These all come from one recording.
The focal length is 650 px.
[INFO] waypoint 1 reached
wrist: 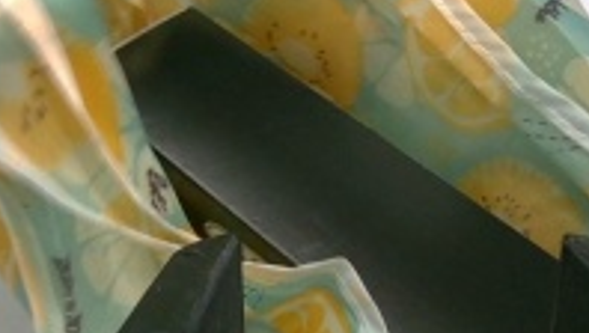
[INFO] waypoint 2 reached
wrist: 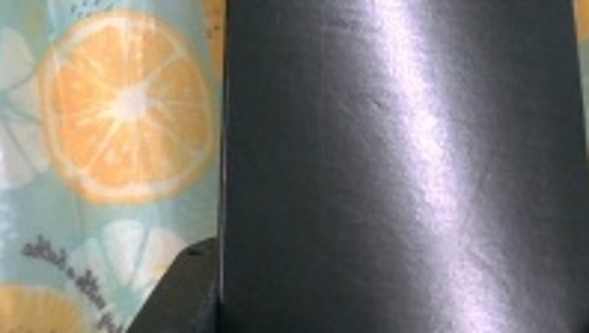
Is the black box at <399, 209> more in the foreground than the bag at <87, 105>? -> Yes.
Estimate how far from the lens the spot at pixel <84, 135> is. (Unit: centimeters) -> 17.6 cm.
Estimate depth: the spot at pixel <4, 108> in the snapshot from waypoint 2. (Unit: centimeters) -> 16.0 cm.
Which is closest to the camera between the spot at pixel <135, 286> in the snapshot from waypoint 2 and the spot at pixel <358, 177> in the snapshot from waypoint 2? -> The spot at pixel <358, 177> in the snapshot from waypoint 2.
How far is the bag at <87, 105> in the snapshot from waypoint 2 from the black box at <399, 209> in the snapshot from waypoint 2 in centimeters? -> 11.7 cm.
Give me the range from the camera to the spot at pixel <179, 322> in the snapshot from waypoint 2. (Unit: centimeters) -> 7.5 cm.
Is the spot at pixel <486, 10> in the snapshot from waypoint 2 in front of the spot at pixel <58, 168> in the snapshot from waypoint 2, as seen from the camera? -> Yes.
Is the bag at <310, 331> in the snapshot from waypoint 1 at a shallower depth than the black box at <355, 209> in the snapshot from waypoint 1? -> Yes.
